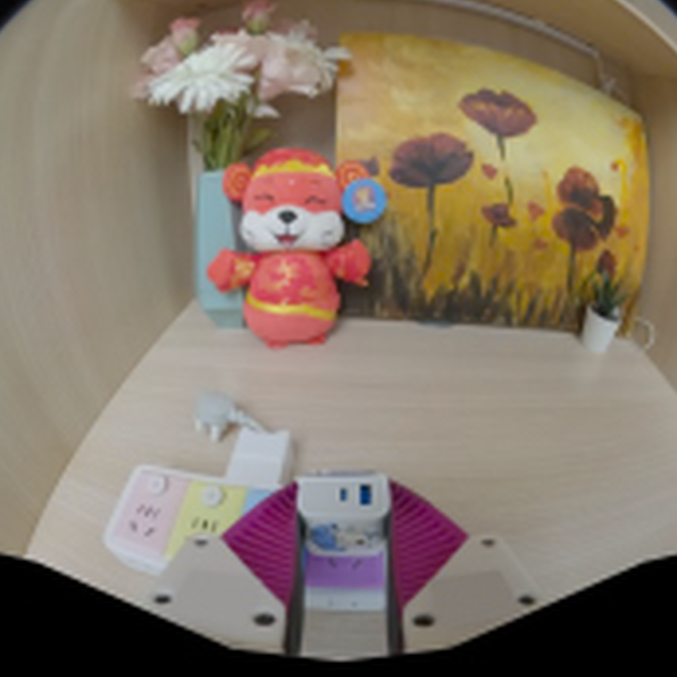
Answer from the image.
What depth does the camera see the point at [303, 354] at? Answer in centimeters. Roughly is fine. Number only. 39
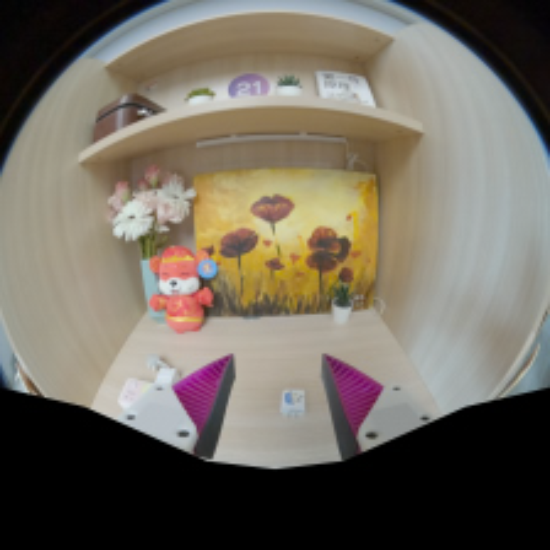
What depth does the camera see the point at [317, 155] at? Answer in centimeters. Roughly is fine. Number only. 52
